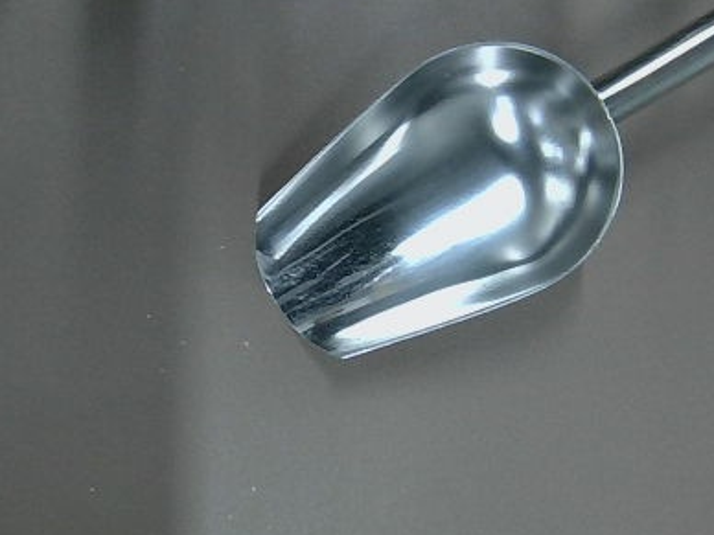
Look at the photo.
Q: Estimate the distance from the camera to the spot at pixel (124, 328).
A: Roughly 35.7 centimeters.
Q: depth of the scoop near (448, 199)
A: Roughly 34.0 centimeters.
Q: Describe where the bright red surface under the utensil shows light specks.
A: The surface is grey rather than bright red, and its light specks are mostly toward the left and lower left.
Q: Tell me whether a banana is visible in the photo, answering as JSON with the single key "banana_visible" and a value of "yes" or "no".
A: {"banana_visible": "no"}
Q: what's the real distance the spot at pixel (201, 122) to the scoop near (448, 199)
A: Roughly 10.9 centimeters.
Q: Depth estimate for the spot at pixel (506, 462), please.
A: Roughly 36.6 centimeters.
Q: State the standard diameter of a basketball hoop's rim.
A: 18 inches (about 46 cm)
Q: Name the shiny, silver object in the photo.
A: A metal scoop
